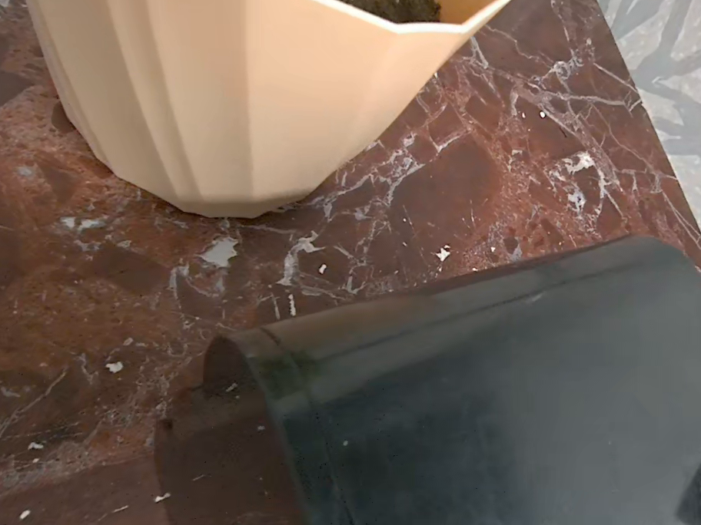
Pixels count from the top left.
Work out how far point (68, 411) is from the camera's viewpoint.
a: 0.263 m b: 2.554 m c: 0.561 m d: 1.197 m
a

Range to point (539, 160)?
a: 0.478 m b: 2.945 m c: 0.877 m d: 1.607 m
a

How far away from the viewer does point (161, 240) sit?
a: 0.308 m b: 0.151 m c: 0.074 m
a

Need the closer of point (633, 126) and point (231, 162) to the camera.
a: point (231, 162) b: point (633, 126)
a

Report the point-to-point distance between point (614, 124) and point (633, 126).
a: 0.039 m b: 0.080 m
a

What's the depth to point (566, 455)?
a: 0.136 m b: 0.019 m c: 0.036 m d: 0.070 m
a

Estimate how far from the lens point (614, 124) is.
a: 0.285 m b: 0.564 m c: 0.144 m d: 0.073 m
b

